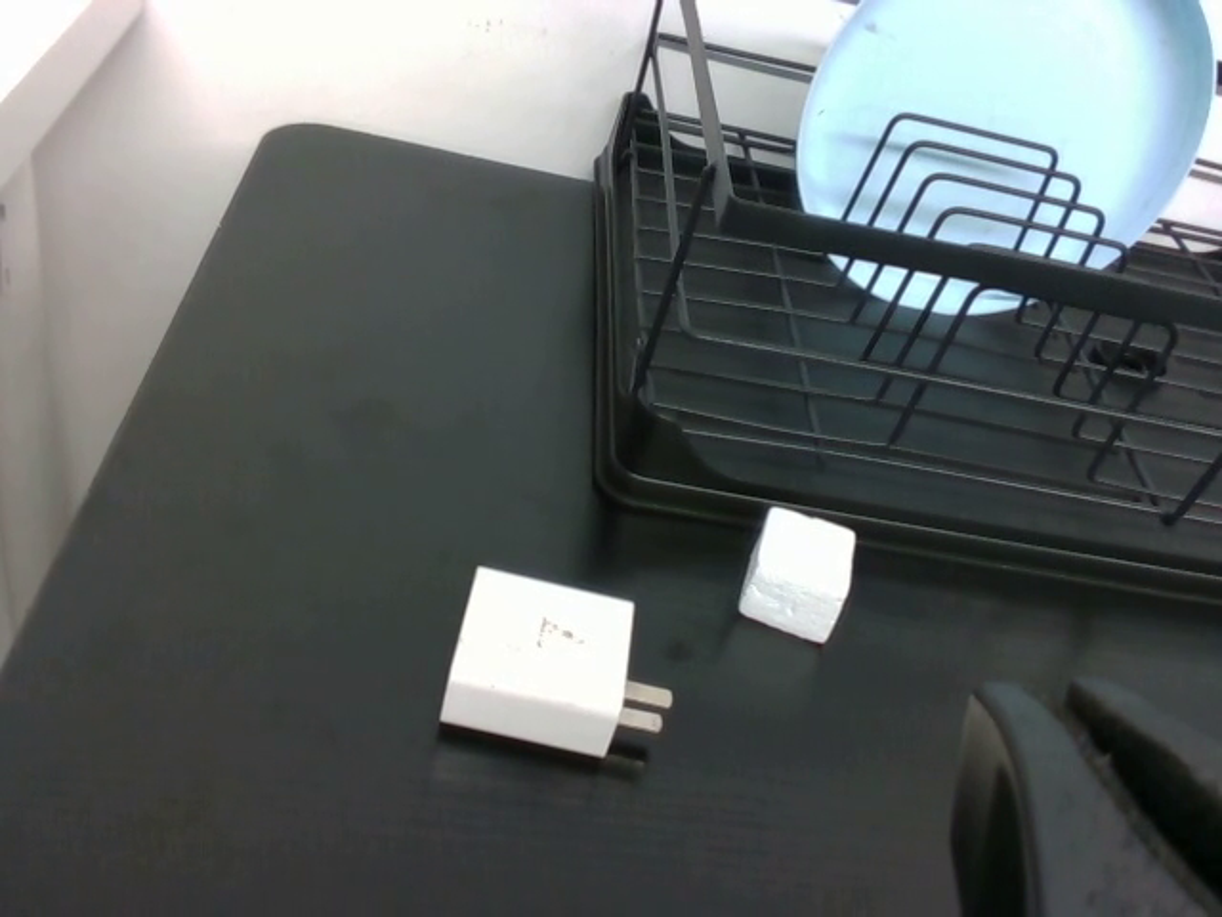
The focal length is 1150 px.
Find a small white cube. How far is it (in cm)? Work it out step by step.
Location: (799, 574)
Edges: (750, 558), (848, 591)
Span in pixels = sqrt((848 - 750)**2 + (591 - 558)**2) = 103 px
Actual span ~ 3.9 cm
Depth = focal length * actual span / span in pixels = 1150 * 3.9 / 103 = 43.5 cm
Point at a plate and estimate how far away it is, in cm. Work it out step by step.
Location: (1100, 81)
Edges: (800, 133), (1201, 133)
Span in pixels = 1201 - 800 = 401 px
Actual span ~ 20.6 cm
Depth = focal length * actual span / span in pixels = 1150 * 20.6 / 401 = 59.1 cm
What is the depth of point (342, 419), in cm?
49.2
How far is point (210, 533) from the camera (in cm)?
42.4
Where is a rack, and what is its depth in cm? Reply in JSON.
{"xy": [1041, 434], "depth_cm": 56.6}
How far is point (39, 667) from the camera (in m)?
0.36
